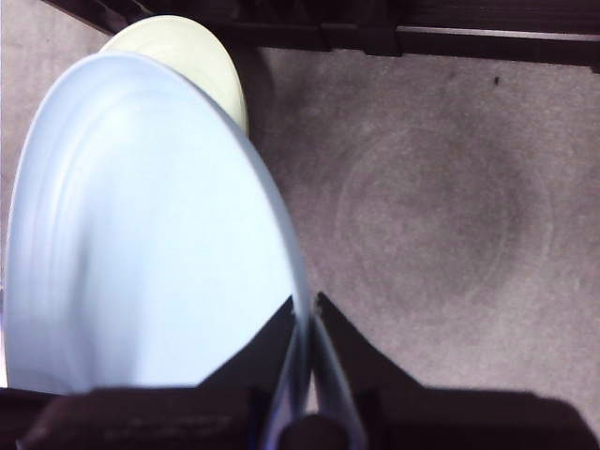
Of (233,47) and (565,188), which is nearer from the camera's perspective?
(565,188)

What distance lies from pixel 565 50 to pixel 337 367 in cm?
20.6

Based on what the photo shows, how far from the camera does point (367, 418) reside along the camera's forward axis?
0.216ft

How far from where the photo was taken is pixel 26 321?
0.23 metres

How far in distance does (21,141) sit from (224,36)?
0.28m

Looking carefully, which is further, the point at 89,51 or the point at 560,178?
the point at 89,51

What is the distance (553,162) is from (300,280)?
0.553 feet

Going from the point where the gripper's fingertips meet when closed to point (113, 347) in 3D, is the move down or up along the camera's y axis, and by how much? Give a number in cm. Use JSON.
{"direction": "down", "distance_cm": 3.7}

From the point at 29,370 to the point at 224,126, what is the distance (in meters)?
0.19

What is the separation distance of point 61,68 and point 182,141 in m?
0.34

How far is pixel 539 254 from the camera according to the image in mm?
217

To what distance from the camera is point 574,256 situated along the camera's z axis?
210mm

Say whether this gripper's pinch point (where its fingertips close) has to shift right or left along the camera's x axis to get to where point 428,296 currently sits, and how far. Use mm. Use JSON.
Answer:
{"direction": "right", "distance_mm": 70}

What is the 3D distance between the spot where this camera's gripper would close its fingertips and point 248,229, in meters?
0.04

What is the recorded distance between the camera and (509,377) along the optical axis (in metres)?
0.22

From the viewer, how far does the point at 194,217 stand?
0.17m

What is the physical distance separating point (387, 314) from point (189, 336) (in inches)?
4.78

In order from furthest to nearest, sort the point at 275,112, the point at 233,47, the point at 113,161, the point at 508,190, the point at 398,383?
the point at 233,47
the point at 275,112
the point at 508,190
the point at 113,161
the point at 398,383

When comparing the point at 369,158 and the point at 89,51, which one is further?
the point at 89,51

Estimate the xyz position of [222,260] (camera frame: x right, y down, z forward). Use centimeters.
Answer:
(-3.3, 1.4, 16.3)

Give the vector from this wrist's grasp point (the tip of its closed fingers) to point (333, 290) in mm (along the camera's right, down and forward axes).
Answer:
(17, 17, 136)

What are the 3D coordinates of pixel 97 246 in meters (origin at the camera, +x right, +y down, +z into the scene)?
(-0.110, 0.012, 0.222)

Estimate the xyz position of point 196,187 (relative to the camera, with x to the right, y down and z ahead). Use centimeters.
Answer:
(-4.5, -1.4, 17.0)

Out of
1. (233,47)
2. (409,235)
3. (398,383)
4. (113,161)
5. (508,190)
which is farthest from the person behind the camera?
(233,47)

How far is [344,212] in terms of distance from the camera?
270 millimetres

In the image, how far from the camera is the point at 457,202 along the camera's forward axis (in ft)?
0.78

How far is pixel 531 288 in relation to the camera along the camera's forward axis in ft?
0.71
